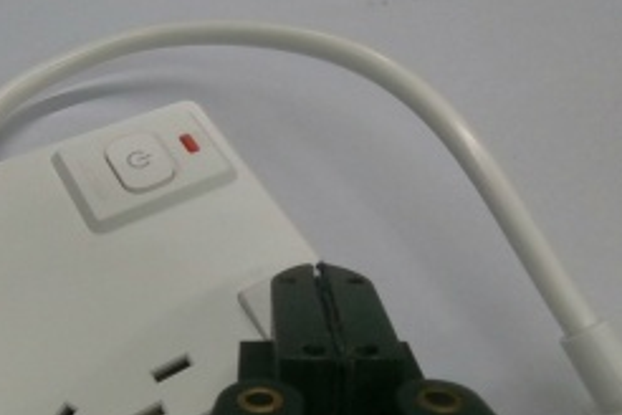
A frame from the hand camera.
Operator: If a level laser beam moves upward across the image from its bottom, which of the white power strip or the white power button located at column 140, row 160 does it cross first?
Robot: the white power strip
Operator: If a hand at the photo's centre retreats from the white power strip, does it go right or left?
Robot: right
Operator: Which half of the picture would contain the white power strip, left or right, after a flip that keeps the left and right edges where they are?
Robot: left
